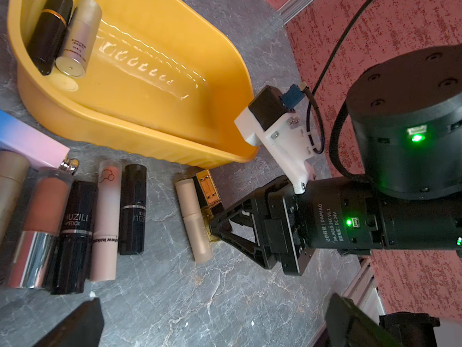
**gripper has to go right for the beige tube @ 185,188?**
no

**Determine the axial distance between the fingertips and the beige tube @ 185,188. Report lengths in inches. Reply in plain English.**
Moving straight along its axis, the tool tip reaches the level of the beige tube @ 185,188 after 6.6 inches.

